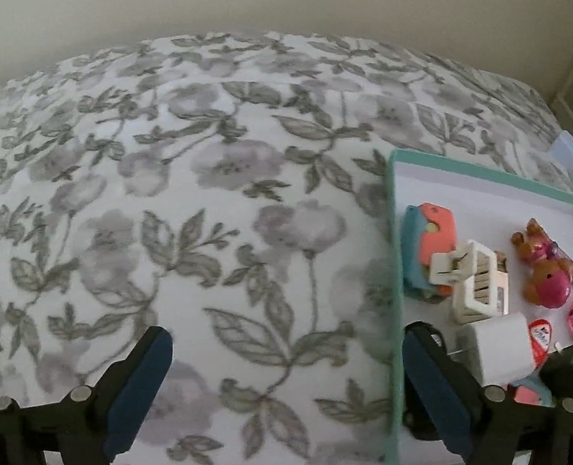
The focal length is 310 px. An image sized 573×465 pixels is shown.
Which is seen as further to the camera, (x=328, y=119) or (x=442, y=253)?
(x=328, y=119)

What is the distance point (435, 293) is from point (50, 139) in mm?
439

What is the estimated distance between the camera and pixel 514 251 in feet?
0.71

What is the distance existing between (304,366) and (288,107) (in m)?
0.24

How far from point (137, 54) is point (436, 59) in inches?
18.15

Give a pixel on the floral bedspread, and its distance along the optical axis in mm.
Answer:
(137, 203), 239 mm

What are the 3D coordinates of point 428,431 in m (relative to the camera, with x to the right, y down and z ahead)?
(0.084, 0.116, 0.139)

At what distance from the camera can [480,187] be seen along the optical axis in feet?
0.80

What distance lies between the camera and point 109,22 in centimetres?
38.8

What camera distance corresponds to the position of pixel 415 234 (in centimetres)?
20.2

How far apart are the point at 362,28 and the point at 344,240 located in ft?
1.29

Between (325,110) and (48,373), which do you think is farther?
(325,110)

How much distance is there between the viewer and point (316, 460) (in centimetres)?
14.8

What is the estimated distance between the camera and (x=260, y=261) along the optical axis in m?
0.21

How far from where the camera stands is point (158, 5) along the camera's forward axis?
379 mm

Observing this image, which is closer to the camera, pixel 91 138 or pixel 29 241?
pixel 29 241

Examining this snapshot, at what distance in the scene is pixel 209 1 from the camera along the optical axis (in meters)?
0.38

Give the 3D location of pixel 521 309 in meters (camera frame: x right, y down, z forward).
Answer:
(0.192, 0.060, 0.191)
